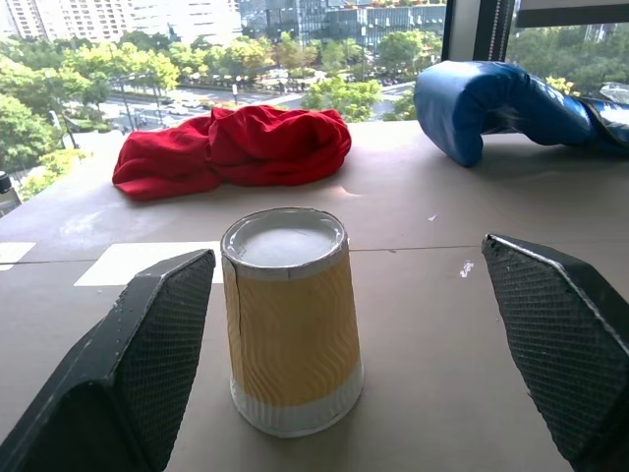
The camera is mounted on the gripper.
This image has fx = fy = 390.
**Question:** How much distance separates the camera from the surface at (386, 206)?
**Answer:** 39.2cm

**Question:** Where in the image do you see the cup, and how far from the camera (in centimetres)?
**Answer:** (292, 319), 14.9cm

